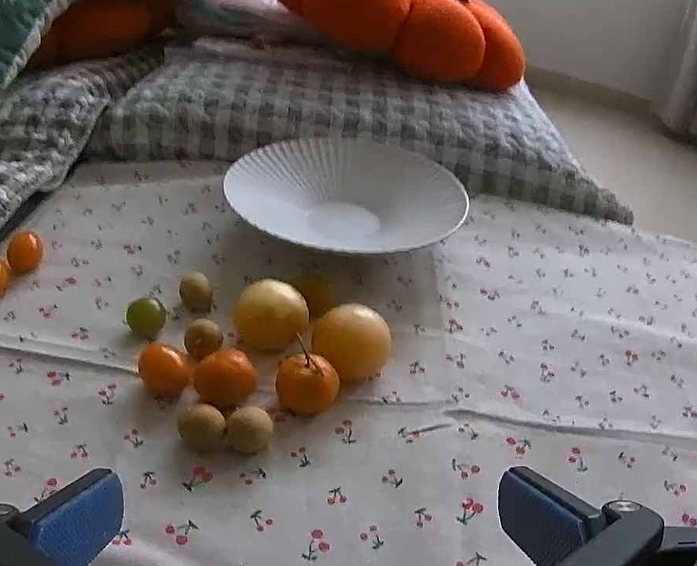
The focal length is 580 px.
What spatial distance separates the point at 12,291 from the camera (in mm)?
411

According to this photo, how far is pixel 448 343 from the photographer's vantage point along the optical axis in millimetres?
408

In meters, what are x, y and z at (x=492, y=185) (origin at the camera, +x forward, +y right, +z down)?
(0.601, 0.153, -0.106)

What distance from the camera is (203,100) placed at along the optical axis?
593mm

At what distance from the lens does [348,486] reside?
30.7 centimetres

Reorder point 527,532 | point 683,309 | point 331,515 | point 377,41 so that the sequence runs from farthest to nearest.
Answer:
point 377,41 → point 683,309 → point 331,515 → point 527,532

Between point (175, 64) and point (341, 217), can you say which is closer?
point (341, 217)

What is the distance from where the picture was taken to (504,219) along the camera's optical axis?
569 millimetres

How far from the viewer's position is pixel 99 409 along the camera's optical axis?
32.9cm

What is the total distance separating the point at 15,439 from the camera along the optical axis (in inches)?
11.82

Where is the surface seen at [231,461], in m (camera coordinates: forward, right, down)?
(0.311, -0.066, 0.100)

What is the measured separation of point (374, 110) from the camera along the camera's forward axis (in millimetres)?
612

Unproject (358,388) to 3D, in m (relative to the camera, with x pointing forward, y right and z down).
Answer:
(0.367, 0.006, 0.067)

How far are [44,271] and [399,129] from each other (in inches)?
14.92

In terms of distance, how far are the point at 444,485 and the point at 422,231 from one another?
232 mm

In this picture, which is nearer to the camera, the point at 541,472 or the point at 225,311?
the point at 541,472

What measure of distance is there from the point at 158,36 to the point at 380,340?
0.711 metres

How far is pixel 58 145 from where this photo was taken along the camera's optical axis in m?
0.541

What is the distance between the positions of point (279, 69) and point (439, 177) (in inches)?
10.97

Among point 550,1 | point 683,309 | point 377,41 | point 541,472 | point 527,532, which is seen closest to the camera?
point 527,532

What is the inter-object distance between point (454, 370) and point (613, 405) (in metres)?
0.122

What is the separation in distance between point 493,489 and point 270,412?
0.141 meters

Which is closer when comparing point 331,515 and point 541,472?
point 331,515
